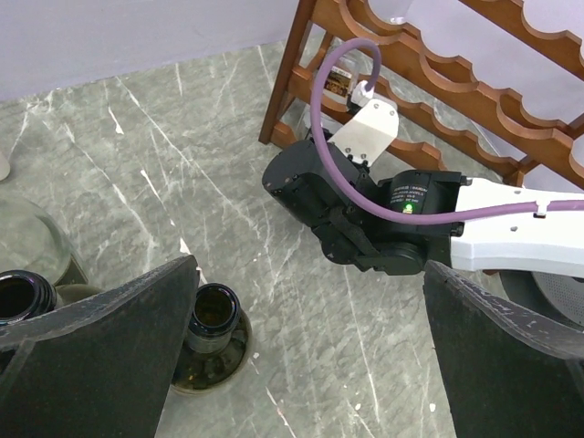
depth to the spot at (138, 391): 10.7 cm
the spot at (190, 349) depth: 27.1 cm
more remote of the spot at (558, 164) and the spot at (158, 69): the spot at (158, 69)
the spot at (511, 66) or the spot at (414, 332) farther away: the spot at (511, 66)
